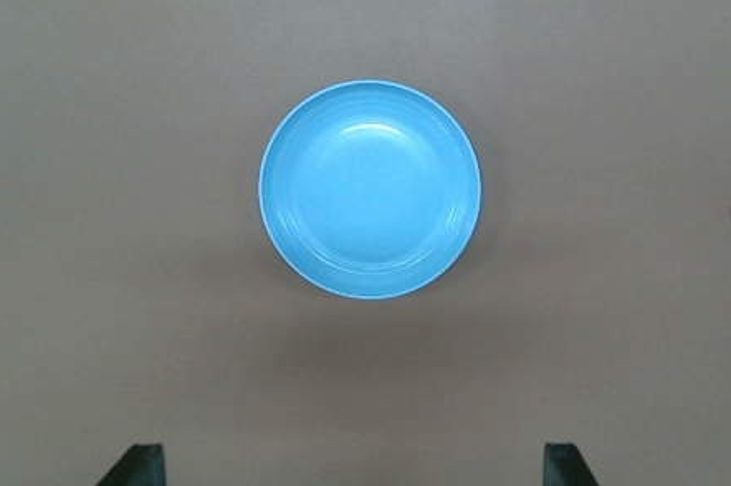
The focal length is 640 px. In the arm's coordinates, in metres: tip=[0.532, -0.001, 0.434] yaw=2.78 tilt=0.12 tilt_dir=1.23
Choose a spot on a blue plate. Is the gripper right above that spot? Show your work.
Blue plate: pixel (367, 171)
Where the gripper would land: (384, 186)
Gap right in the picture ≈ -0.014 m
Gap up in the picture ≈ 0.015 m
Picture right, in the arm's axes = (cos(yaw), sin(yaw)) = (cos(2.78), sin(2.78)) = (-0.935, 0.354)
Picture up, in the arm's axes = (-sin(yaw), cos(yaw)) = (-0.354, -0.935)
Move = gap right × picture right + gap up × picture up = -0.014 × (-0.935, 0.354) + 0.015 × (-0.354, -0.935) = (0.008, -0.019) m
Goal = tip + move = (0.532, -0.001) + (0.008, -0.019) = (0.540, -0.020) m
Length of the move = √(0.008² + (-0.019)²) = 0.021 m
Lined up (within 0.02 m)? 0.021 ≥ 0.02, so no
